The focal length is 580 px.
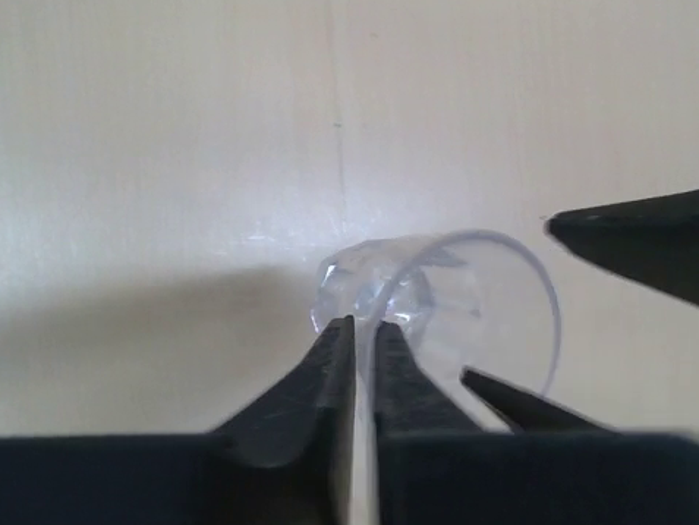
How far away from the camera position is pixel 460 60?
309 millimetres

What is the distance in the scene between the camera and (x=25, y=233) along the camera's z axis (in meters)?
0.221

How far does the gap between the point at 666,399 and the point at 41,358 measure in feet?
1.187

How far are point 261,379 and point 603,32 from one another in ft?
0.990

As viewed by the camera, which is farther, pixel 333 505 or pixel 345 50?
pixel 345 50

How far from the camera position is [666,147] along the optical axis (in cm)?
37.9

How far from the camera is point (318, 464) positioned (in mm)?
72

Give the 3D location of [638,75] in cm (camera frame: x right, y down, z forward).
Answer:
(19.3, -12.5, 37.0)

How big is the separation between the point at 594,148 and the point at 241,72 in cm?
22.1

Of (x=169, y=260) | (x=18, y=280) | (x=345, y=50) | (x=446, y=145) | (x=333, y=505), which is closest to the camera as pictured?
(x=333, y=505)

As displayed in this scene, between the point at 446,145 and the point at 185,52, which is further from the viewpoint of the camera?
the point at 446,145

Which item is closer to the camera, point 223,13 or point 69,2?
point 69,2

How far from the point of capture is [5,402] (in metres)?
0.216

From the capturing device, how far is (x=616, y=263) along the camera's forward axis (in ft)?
0.491

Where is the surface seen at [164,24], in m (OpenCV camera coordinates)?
(-0.077, -0.100, 0.247)

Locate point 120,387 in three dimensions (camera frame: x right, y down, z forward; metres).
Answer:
(-0.090, 0.050, 0.232)

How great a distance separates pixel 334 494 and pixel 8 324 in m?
0.179

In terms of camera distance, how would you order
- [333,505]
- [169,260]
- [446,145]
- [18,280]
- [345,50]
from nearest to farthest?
[333,505]
[18,280]
[169,260]
[345,50]
[446,145]

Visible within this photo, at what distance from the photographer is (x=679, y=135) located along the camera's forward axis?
386 mm

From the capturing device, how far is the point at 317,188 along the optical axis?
0.271m

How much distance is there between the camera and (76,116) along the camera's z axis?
231 mm

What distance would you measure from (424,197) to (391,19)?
0.092 m

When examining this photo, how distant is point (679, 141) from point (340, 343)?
365 mm
